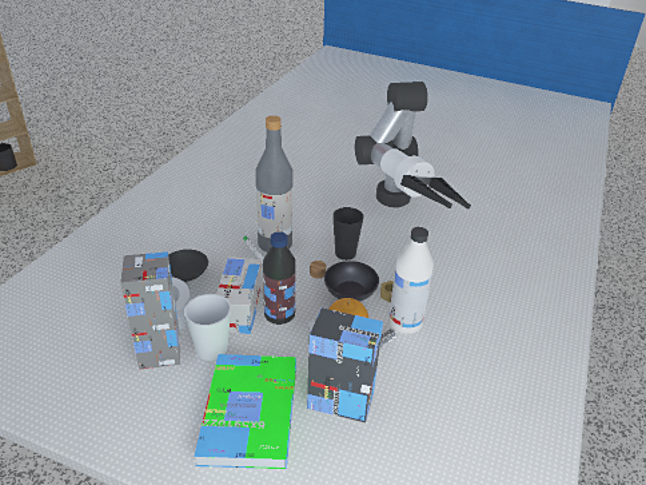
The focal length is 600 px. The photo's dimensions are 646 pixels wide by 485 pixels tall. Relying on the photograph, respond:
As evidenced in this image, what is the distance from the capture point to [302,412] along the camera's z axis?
0.994m

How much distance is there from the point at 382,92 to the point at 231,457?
1433 mm

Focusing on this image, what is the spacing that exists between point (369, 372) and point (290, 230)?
1.569 feet

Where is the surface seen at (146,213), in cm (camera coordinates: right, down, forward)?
(-40.8, -6.9, 142.1)

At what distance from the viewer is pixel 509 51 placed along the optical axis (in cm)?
209.0

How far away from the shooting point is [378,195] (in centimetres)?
148.1

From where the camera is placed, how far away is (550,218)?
1463 mm

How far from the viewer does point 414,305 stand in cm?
109.5

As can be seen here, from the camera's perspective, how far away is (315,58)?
2.252m

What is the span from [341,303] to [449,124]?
96.6cm

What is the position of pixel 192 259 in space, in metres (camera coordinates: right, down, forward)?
(-0.270, 0.036, 1.276)

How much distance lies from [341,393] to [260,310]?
289 millimetres

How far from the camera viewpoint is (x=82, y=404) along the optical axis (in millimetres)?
998

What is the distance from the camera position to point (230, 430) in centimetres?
93.4

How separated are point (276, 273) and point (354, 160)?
663mm

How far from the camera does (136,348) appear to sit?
102.3cm

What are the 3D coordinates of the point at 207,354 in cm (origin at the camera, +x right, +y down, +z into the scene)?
(-19.9, 19.3, 106.3)
